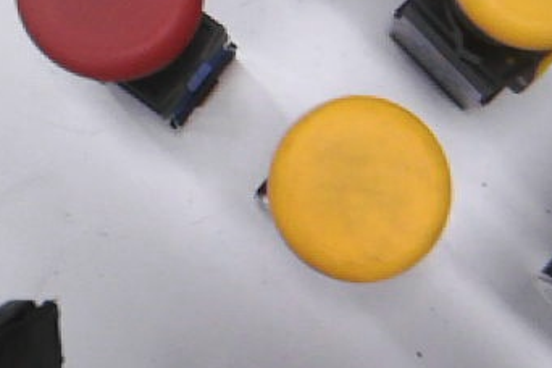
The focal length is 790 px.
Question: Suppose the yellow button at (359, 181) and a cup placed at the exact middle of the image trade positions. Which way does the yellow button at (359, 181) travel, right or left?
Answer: left

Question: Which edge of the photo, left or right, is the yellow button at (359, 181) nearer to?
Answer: right

